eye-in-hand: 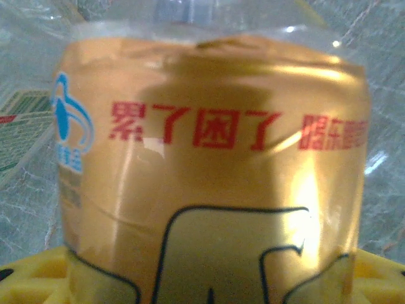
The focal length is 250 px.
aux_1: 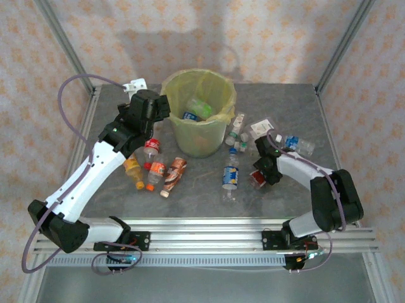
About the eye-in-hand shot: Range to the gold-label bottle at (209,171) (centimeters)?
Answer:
4.8 centimeters.
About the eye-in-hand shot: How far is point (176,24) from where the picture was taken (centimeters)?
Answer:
9.1 centimeters.
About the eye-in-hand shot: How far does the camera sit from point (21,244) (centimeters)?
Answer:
12.1 centimeters.
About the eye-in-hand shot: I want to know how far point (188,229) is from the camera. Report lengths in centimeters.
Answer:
4.6 centimeters.
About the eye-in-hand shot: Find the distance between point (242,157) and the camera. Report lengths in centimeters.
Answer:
4.9 centimeters.
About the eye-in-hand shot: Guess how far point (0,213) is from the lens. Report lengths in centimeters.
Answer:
11.9 centimeters.
